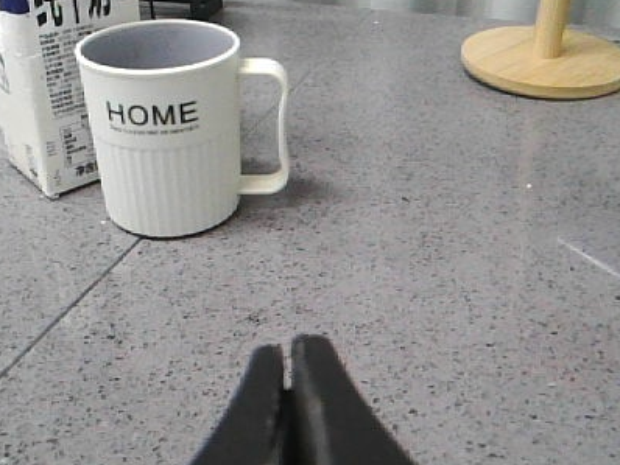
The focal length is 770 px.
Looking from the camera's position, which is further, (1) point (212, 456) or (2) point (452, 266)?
(2) point (452, 266)

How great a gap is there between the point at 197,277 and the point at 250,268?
0.088ft

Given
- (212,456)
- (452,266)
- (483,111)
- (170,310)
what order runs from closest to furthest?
(212,456)
(170,310)
(452,266)
(483,111)

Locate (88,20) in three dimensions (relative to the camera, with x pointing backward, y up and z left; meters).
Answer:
(-0.405, 0.114, 0.120)

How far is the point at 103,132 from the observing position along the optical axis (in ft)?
1.240

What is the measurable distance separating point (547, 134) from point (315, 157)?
157 millimetres

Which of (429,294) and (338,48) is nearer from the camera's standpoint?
(429,294)

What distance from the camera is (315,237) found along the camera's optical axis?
0.408m

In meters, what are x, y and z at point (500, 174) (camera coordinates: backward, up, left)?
(-0.466, 0.035, -0.115)

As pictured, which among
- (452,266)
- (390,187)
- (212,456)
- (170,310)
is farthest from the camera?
(390,187)

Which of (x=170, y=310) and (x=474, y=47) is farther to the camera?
(x=474, y=47)

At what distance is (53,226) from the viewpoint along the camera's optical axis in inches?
16.49

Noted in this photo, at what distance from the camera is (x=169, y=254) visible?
0.396m

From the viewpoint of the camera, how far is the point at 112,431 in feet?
0.970

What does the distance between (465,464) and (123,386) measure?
0.137 metres

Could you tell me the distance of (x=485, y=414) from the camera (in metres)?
0.304

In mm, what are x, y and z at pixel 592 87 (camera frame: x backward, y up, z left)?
(-557, 104, -202)

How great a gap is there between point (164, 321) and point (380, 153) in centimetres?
20.3

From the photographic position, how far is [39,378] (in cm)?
31.9

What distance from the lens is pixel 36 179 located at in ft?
1.453

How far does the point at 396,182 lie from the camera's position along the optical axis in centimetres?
45.9

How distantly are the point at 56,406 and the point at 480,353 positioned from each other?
6.91 inches

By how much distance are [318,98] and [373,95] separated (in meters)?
0.041
